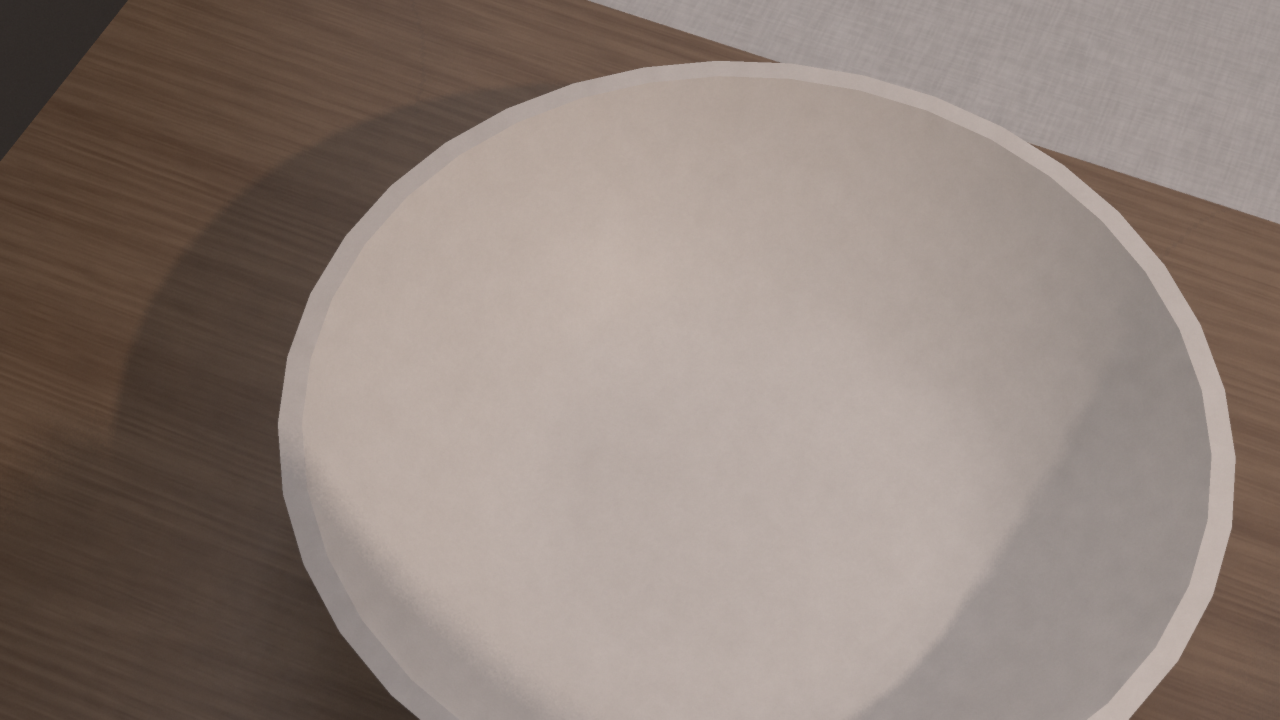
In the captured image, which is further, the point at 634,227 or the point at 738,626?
the point at 634,227

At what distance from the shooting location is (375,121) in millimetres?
362

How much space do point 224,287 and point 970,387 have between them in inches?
4.36

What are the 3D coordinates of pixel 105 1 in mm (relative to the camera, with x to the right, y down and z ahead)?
(-86, -58, 369)

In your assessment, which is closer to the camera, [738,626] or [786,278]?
[738,626]

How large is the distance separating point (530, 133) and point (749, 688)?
0.083 m

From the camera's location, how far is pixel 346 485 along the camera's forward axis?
0.965 feet

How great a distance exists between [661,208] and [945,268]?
0.042 meters

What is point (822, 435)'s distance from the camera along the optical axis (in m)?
0.324

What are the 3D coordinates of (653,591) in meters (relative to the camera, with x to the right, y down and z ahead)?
(0.002, 0.031, 0.308)

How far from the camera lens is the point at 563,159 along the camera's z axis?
12.81 inches

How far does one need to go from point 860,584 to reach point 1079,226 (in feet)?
0.189

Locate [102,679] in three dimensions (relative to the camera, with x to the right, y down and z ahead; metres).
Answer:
(-0.071, 0.042, 0.302)

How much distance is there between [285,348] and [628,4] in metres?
1.360

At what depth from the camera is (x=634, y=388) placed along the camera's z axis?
0.328 m

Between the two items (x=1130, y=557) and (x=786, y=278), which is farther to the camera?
(x=786, y=278)

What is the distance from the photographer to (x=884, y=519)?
31.6cm

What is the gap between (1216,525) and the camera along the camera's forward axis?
0.929ft

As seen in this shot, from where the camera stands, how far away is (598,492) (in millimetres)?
317

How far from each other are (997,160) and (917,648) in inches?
2.73

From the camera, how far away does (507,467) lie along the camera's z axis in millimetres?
318
